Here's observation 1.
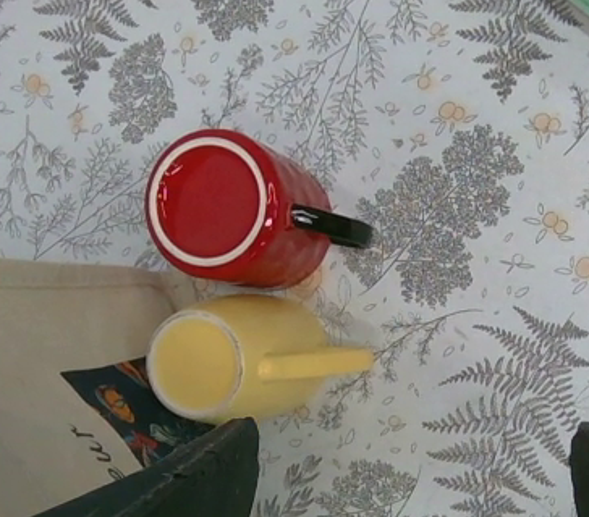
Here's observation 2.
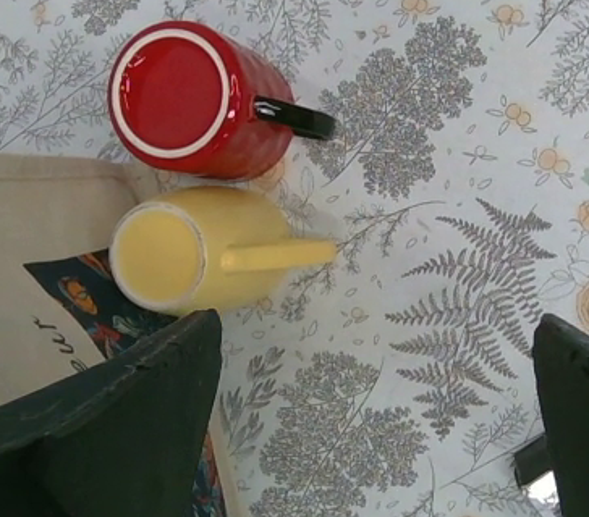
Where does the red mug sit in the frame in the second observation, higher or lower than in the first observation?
higher
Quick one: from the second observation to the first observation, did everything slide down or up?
down
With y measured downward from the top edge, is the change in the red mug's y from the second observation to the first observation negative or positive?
positive
